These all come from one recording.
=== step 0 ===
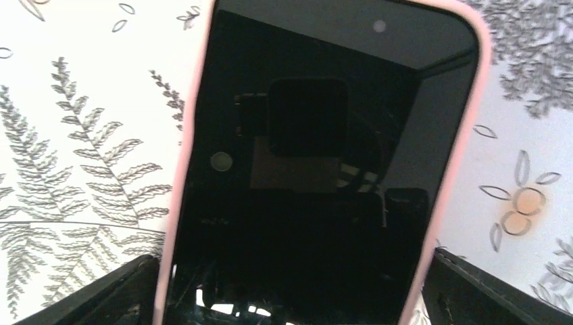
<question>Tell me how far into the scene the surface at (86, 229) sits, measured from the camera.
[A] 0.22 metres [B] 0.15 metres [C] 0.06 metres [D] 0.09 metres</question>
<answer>D</answer>
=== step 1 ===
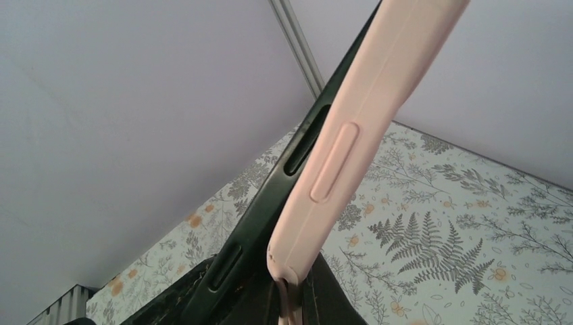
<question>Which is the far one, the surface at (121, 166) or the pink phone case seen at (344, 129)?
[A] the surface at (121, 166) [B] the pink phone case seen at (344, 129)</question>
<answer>A</answer>
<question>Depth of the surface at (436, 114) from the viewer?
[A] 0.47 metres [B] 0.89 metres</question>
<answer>A</answer>
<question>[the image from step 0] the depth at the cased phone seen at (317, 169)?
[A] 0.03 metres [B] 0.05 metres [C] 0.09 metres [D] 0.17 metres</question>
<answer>C</answer>
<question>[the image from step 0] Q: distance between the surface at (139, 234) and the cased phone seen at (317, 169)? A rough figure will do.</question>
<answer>0.06 metres</answer>
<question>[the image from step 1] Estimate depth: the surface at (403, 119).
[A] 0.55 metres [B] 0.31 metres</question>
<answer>A</answer>
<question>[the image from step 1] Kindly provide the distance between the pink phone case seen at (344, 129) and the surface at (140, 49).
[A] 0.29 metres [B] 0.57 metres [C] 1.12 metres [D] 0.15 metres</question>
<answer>B</answer>
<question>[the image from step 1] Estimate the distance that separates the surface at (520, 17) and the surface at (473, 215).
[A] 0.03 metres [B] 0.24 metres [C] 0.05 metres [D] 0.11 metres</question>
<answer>B</answer>
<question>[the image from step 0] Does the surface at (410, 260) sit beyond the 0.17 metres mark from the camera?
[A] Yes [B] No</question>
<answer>B</answer>
